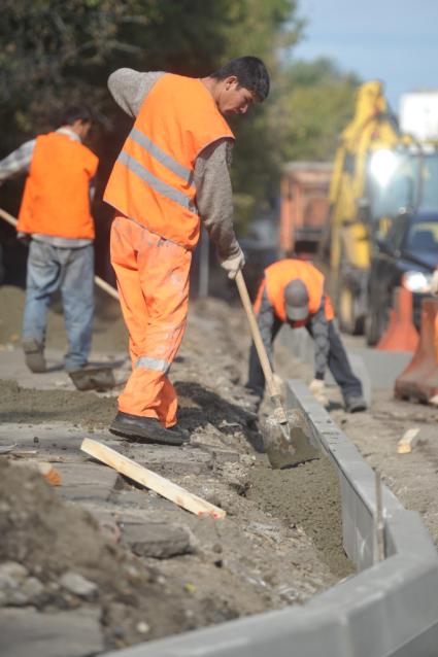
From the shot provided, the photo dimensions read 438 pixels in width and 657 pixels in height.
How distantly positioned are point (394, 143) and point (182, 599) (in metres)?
30.3

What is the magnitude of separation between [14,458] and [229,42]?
1498 inches

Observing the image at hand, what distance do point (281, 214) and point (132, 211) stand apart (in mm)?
49362

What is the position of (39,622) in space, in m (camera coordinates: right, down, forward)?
(-0.53, 0.88, 6.74)

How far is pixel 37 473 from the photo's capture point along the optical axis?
26.8 ft

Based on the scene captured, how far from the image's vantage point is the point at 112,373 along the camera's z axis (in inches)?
689

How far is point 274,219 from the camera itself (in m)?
77.5

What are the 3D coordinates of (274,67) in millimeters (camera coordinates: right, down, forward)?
(1710, -8029, 69637)

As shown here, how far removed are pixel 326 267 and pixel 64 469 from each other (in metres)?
33.8

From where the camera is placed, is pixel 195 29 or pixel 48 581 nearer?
pixel 48 581

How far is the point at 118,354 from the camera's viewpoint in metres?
22.4

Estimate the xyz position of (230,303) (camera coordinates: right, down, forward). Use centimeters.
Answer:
(26, -58, 5200)

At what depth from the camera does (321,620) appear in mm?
6887

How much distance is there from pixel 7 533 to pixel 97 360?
45.3 ft

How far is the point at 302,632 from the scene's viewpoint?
673 cm

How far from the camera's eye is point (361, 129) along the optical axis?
1607 inches

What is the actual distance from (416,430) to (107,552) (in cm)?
958

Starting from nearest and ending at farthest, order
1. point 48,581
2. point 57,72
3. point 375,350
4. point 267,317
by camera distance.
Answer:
point 48,581
point 267,317
point 375,350
point 57,72

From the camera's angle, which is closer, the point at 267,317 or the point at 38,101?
the point at 267,317

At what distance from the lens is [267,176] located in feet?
235

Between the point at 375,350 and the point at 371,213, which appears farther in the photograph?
the point at 371,213

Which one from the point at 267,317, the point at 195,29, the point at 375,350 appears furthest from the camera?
the point at 195,29

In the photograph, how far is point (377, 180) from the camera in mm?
36193
